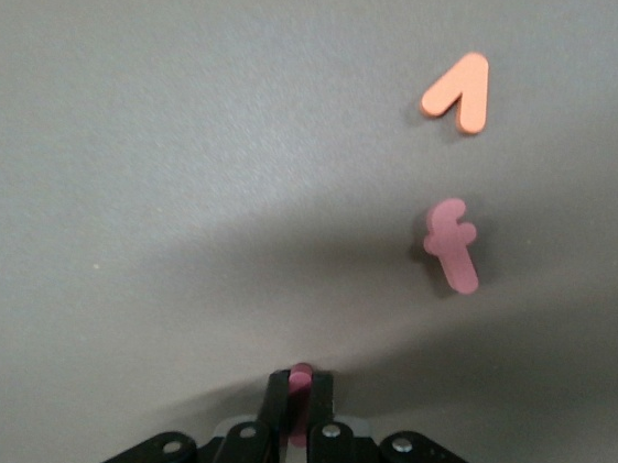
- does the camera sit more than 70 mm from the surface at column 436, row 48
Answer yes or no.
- Yes
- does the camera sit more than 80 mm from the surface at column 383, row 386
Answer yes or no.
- Yes
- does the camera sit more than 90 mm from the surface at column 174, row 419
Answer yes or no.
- Yes
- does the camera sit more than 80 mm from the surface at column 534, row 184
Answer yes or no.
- Yes
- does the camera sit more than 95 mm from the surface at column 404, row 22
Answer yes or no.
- Yes
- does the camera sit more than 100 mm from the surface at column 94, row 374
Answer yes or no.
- Yes
